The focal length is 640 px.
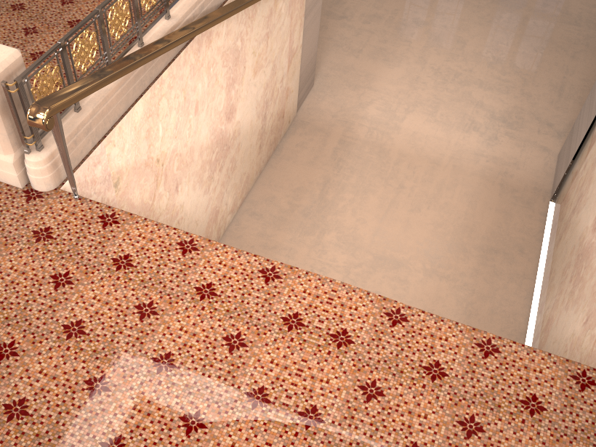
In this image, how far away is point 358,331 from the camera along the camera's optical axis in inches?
148

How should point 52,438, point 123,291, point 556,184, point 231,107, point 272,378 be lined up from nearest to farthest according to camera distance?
1. point 52,438
2. point 272,378
3. point 123,291
4. point 231,107
5. point 556,184

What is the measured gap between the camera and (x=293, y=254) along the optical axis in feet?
26.3

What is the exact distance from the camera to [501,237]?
27.8 ft

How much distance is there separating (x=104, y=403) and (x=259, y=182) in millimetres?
5751

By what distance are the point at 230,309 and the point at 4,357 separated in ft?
4.14

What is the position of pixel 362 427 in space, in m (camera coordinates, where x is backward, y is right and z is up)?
(-3.34, 0.34, -1.09)

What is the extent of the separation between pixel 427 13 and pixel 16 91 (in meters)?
9.76

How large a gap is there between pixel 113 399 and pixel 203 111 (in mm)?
3644

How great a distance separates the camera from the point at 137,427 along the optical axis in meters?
3.26

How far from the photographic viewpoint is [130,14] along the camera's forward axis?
16.0 ft

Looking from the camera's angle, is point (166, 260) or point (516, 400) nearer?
point (516, 400)

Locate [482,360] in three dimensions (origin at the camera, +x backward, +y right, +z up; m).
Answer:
(-3.67, 1.08, -0.80)

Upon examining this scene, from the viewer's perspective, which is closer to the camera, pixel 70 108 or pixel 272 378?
pixel 272 378

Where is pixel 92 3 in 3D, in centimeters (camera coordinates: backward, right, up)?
(-596, -184, 196)

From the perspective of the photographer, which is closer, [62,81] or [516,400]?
[516,400]

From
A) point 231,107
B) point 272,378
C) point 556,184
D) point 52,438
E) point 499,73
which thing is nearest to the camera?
point 52,438

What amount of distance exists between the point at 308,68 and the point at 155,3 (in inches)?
191

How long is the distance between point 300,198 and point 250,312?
4989 mm

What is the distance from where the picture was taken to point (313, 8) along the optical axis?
909cm

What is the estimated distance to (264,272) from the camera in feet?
13.2

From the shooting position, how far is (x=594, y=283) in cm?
570

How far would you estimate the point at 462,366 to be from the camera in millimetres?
3639
